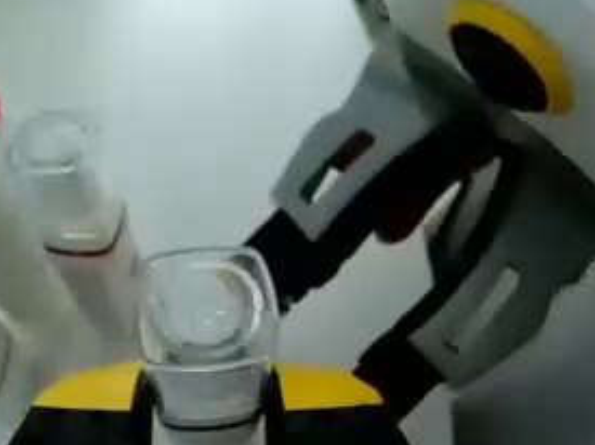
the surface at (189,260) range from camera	0.10 m
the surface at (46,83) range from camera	0.33 m
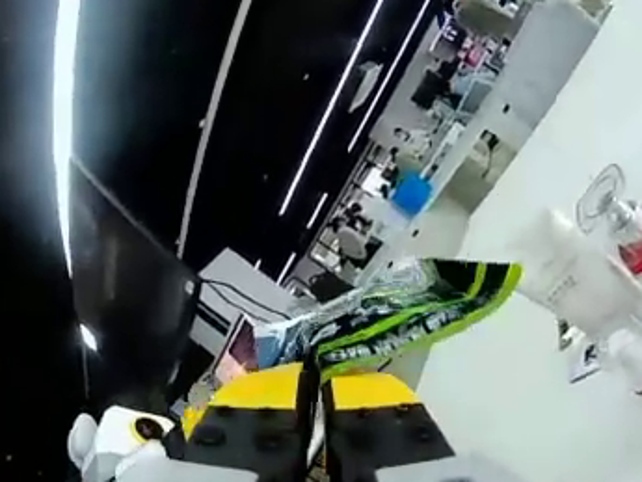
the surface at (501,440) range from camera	0.36 m
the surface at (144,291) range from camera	0.65 m
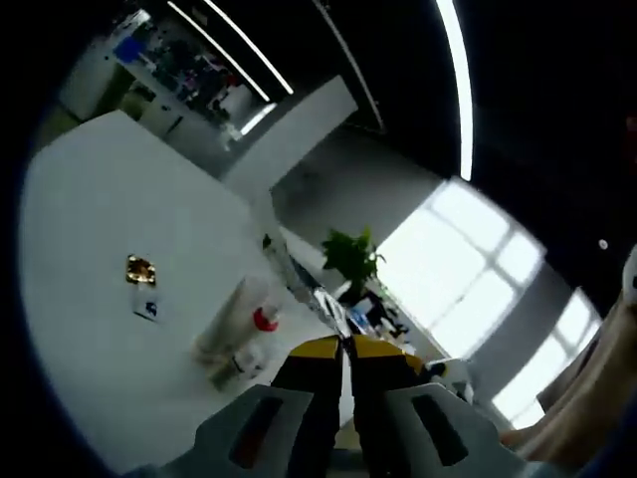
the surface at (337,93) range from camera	2.35 m
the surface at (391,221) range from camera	2.54 m
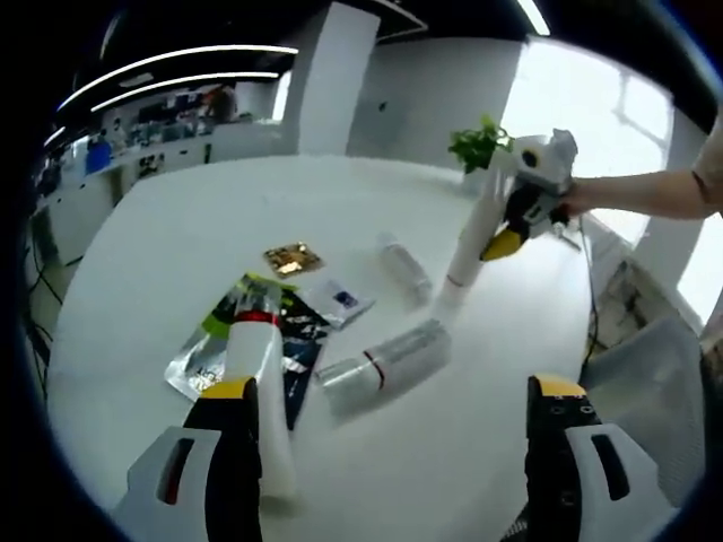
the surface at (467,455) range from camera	0.14 m
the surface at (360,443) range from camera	0.14 m
